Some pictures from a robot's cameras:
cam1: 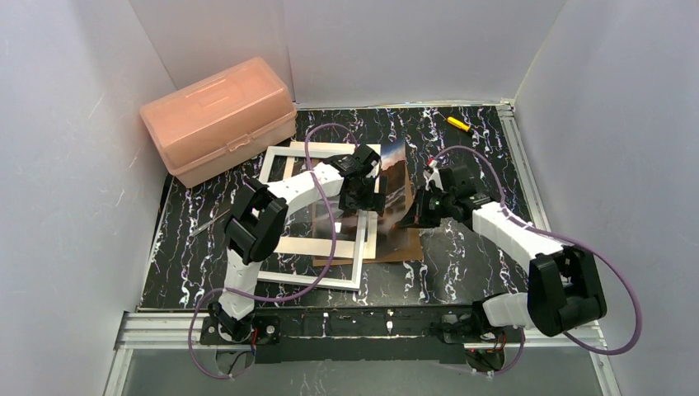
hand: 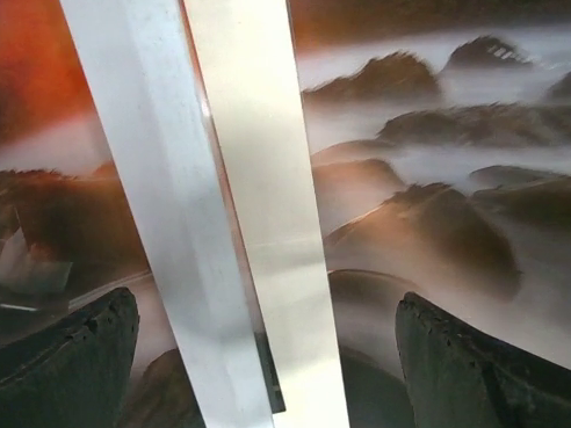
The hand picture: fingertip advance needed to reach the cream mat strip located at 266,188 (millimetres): 27
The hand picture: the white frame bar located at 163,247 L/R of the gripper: left
